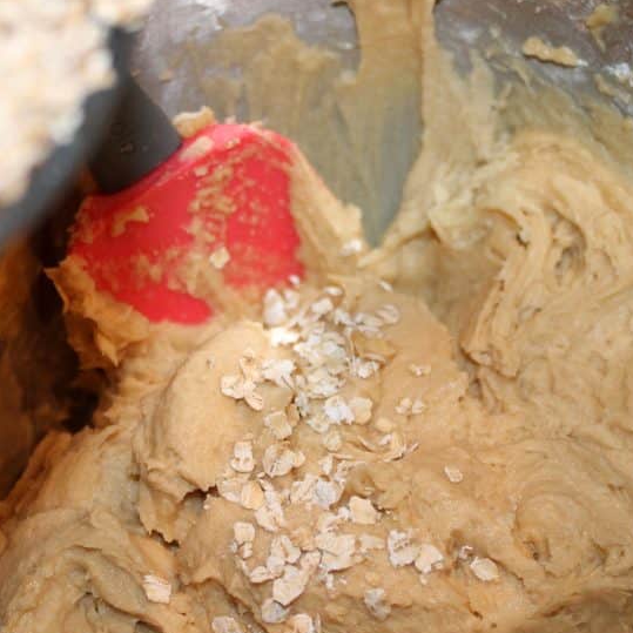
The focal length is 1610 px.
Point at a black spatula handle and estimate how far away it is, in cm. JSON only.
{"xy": [133, 141], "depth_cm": 39.0}
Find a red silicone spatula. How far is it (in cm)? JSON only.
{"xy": [184, 213], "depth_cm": 40.2}
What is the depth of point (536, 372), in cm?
37.7
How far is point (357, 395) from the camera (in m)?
0.38
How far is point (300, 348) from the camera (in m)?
0.39
